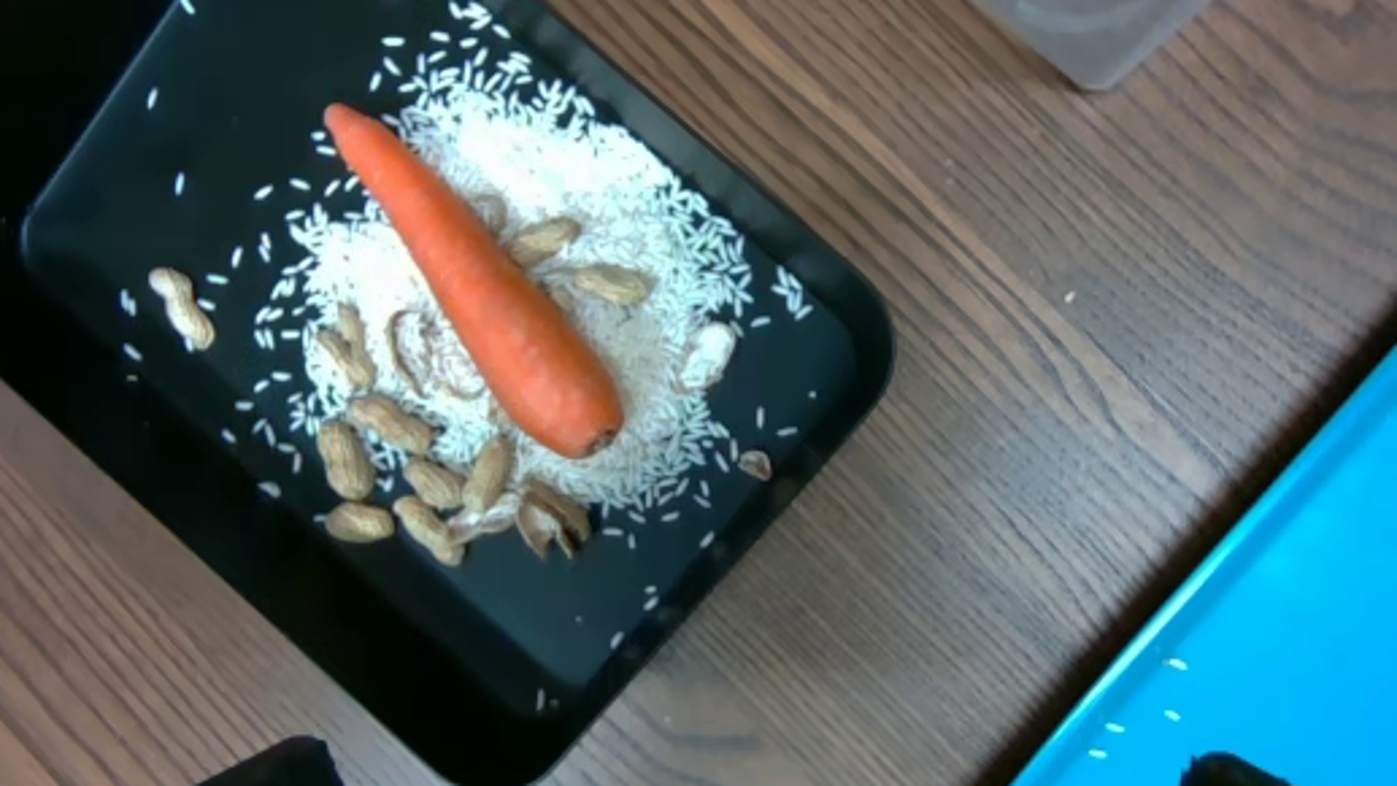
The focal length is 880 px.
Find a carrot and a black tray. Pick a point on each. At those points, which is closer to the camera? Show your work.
Carrot: pixel (552, 384), depth ≈ 23.7 cm
Black tray: pixel (41, 214), depth ≈ 28.8 cm
Compare the depths: 23.7 < 28.8
Answer: carrot
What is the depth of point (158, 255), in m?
0.28
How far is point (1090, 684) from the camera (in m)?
0.27
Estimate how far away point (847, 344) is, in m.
0.27
